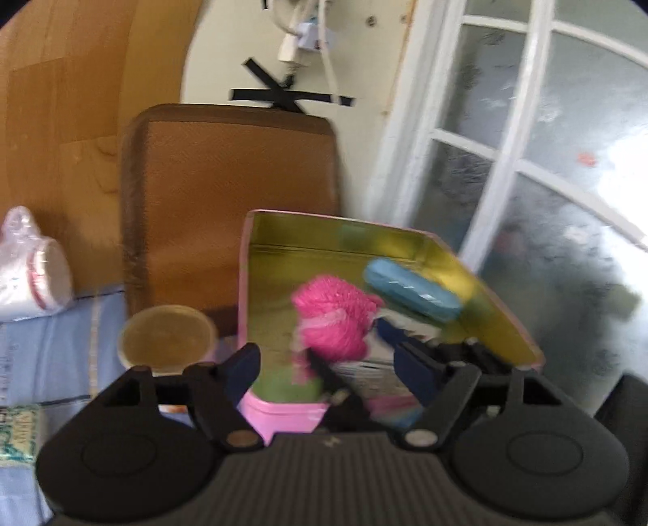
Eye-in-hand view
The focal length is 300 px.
How long do you think the blue case seen at (409, 289) is?
Options: 30 centimetres | 10 centimetres | 14 centimetres | 21 centimetres
14 centimetres
Pick the farther one: the open pink tin box seen at (284, 417) or the round tin can seen at (166, 338).
Options: the round tin can | the open pink tin box
the round tin can
